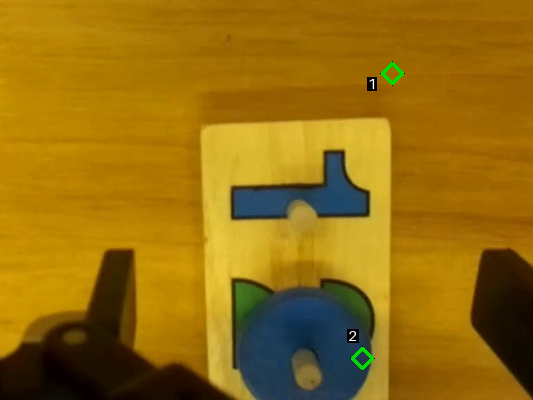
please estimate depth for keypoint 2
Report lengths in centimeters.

Around 19.1 centimetres.

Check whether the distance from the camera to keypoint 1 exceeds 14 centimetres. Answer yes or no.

Yes

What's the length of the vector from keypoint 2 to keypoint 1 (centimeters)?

Looks like 8.4 centimetres.

